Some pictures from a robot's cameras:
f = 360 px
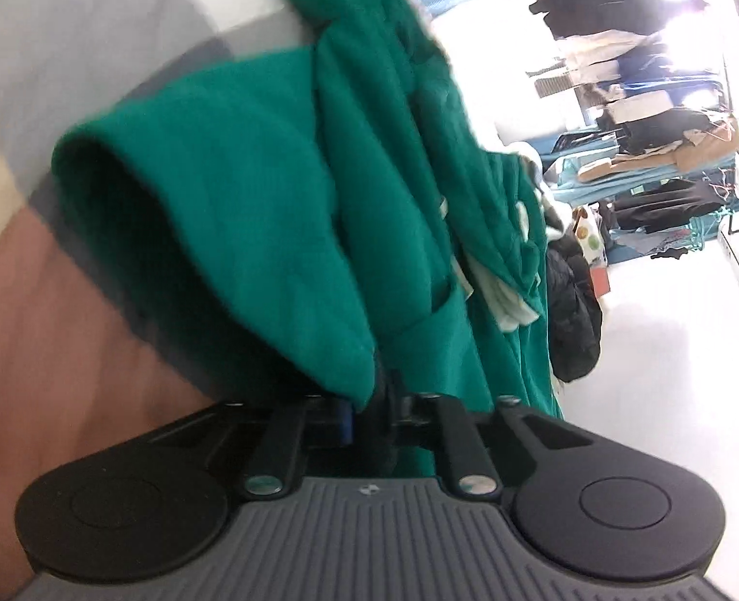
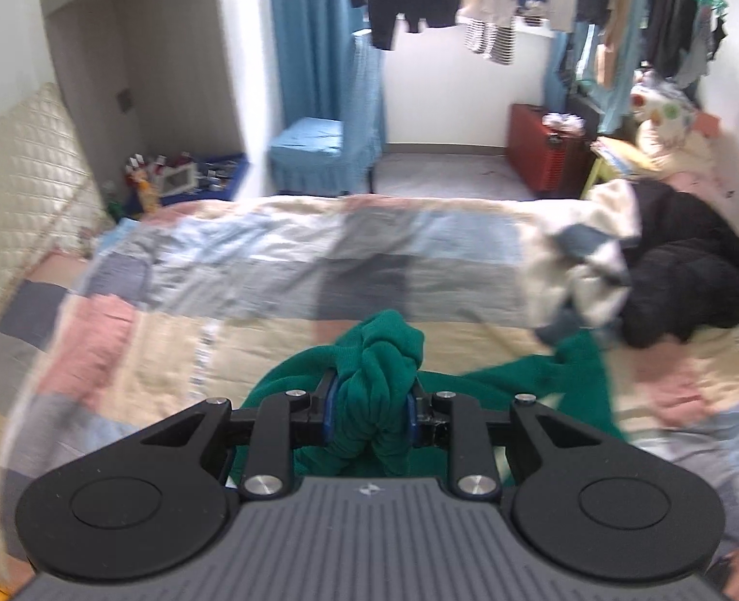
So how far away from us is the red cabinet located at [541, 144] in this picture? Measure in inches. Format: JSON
{"estimate_in": 69.2}
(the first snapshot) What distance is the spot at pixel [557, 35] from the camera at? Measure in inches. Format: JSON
{"estimate_in": 41.8}
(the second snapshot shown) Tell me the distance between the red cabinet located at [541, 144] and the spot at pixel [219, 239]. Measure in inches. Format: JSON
{"estimate_in": 70.5}
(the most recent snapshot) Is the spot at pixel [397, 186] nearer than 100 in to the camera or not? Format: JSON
{"estimate": true}
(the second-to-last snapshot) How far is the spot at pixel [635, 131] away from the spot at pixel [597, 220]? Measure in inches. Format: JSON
{"estimate_in": 31.6}
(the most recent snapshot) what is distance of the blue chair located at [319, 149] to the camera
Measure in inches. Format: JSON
{"estimate_in": 59.1}
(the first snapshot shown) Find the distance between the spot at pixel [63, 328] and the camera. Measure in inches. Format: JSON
{"estimate_in": 3.5}
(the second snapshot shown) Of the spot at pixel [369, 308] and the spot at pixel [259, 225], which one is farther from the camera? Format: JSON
{"estimate": "spot at pixel [259, 225]"}
